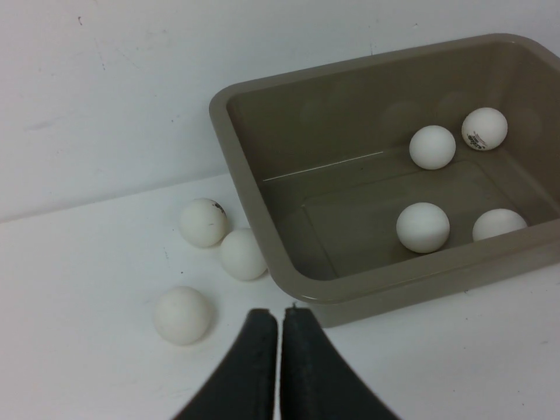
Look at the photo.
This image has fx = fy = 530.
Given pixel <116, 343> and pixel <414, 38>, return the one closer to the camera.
pixel <116, 343>

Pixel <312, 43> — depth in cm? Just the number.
43.3

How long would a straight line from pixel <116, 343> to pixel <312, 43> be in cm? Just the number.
27.9

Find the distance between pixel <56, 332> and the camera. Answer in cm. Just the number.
37.9

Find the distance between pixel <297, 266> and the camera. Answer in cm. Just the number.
42.3

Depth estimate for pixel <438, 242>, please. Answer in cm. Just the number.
41.8

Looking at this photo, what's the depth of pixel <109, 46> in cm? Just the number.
38.9

